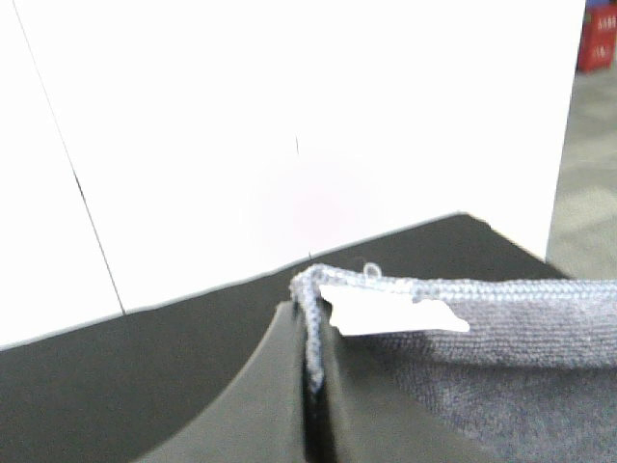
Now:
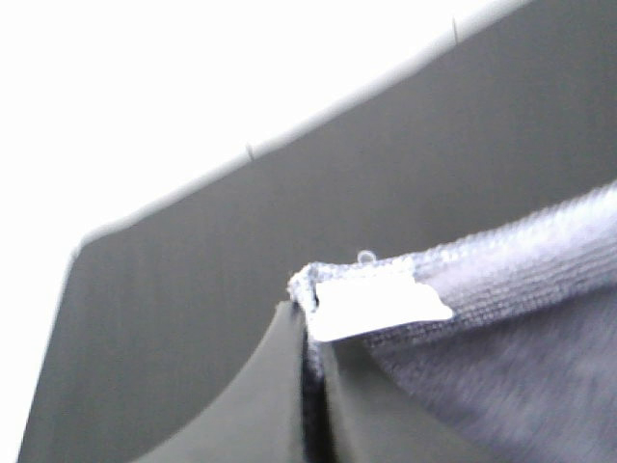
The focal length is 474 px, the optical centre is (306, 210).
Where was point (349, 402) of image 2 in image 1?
on the gripper
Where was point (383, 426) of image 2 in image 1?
on the gripper
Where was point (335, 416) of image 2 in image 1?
on the gripper
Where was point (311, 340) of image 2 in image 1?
moved
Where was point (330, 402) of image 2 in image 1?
on the gripper
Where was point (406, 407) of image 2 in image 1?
on the gripper
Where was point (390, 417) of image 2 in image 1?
on the gripper
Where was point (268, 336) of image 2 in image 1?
on the gripper
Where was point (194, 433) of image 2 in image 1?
on the gripper
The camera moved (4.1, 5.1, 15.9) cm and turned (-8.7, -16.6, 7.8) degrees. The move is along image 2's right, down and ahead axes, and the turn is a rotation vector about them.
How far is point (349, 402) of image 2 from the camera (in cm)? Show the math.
In image 1: it moves with the camera, so can't triangulate
Depth ≈ 7.4 cm
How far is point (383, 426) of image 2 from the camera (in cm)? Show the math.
In image 1: it moves with the camera, so can't triangulate
Depth ≈ 6.7 cm
